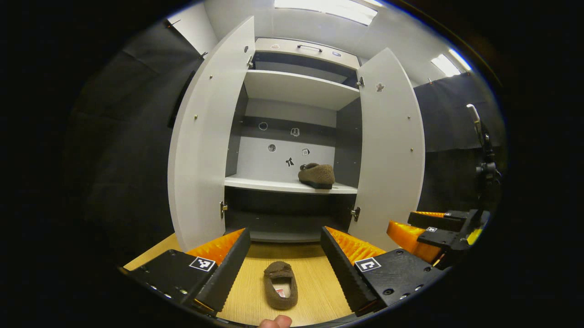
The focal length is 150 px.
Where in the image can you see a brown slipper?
(280, 290)

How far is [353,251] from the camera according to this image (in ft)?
0.286

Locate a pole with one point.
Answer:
[486, 140]

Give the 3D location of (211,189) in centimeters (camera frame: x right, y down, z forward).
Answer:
(-17.6, 6.3, 28.6)

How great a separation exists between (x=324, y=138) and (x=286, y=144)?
19.5 cm

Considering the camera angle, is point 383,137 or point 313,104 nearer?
point 383,137

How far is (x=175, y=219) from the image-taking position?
0.142 metres

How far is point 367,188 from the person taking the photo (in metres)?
0.403

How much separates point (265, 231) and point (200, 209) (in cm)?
27.7

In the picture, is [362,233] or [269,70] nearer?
[362,233]

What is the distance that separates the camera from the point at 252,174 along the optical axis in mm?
682

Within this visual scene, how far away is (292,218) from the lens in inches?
22.83

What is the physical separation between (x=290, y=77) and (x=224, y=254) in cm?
56.7

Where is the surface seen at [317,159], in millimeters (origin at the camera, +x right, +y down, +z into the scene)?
(131, -31, 716)

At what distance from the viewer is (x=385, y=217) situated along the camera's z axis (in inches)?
11.72

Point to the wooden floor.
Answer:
(315, 291)

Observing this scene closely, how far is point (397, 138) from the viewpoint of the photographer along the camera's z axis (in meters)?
0.294

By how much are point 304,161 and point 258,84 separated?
453mm

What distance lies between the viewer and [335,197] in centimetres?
62.2

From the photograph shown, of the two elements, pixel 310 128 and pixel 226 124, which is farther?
pixel 310 128
